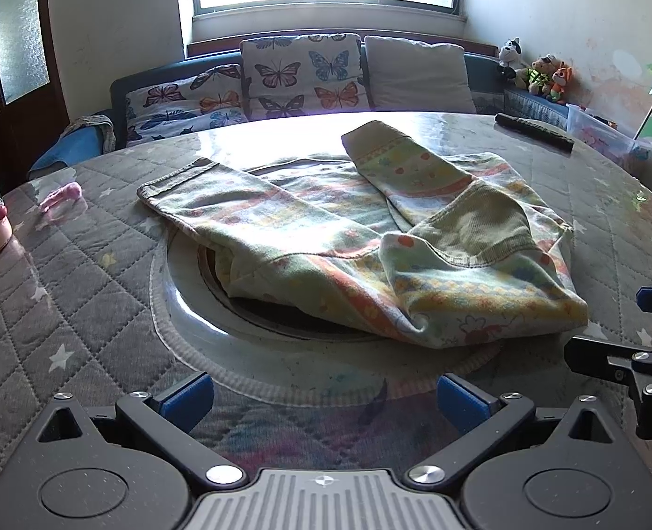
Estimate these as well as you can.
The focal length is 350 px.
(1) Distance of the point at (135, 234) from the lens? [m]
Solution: About 0.296 m
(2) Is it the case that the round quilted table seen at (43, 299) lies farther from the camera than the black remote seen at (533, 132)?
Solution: No
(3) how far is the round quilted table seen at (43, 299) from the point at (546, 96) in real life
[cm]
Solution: About 226.3 cm
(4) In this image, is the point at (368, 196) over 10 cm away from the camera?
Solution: Yes
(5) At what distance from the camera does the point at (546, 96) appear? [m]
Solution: About 1.553 m
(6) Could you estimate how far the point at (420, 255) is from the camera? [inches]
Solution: About 8.3 in
